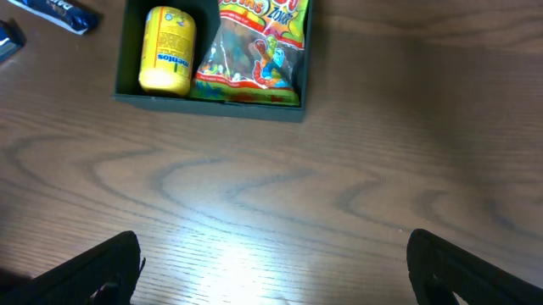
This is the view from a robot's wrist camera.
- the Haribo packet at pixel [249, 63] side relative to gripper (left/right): left
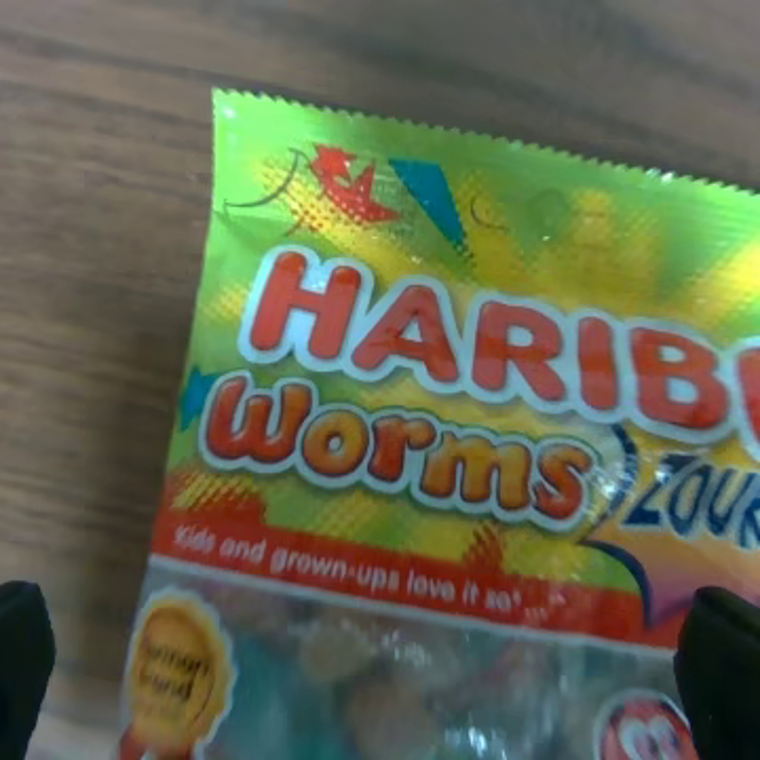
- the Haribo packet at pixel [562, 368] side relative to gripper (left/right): right
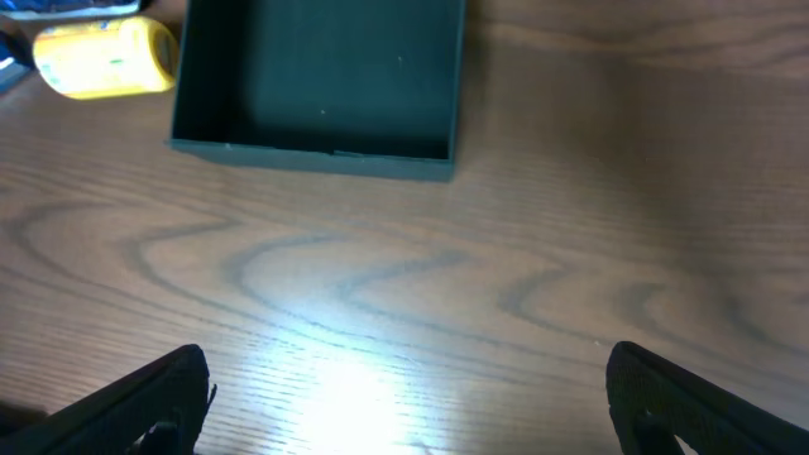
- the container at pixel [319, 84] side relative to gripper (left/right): left
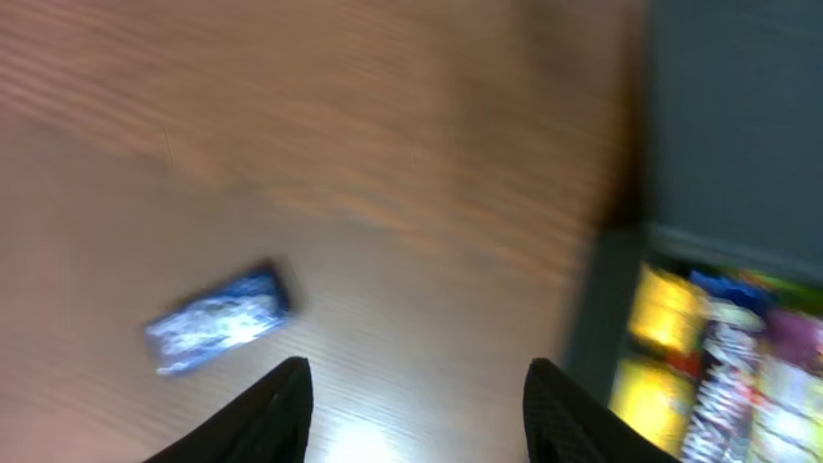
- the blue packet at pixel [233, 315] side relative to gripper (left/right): left
